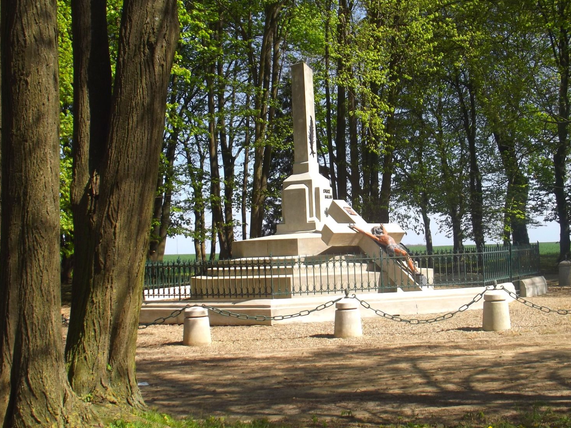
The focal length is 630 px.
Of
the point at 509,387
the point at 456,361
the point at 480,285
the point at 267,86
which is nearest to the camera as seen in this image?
the point at 509,387

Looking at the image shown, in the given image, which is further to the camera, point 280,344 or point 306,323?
point 306,323

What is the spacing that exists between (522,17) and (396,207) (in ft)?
37.8

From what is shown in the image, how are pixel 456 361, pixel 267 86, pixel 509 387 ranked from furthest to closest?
pixel 267 86 > pixel 456 361 > pixel 509 387

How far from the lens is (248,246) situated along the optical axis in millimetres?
16044

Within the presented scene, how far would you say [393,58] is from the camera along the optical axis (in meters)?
25.6

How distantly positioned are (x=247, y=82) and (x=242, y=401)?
21967mm

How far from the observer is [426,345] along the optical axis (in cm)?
935

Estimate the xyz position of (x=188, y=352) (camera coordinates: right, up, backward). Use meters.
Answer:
(-1.49, -2.15, -9.70)

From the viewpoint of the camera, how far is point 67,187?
15201 mm

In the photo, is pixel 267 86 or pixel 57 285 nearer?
pixel 57 285

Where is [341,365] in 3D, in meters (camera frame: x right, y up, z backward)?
(0.73, -1.98, -8.09)

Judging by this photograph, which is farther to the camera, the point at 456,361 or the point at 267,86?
the point at 267,86

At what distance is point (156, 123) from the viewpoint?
17.7ft

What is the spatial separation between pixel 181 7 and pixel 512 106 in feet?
39.6

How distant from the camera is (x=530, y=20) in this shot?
22.6 m

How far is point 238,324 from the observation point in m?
12.4

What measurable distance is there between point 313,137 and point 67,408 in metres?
13.5

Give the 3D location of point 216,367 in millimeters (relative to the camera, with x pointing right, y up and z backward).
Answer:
(-926, -2065, -8389)

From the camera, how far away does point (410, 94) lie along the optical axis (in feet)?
93.1

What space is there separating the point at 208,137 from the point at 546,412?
71.0 feet

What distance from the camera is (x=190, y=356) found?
937 centimetres

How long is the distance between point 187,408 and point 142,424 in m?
1.23
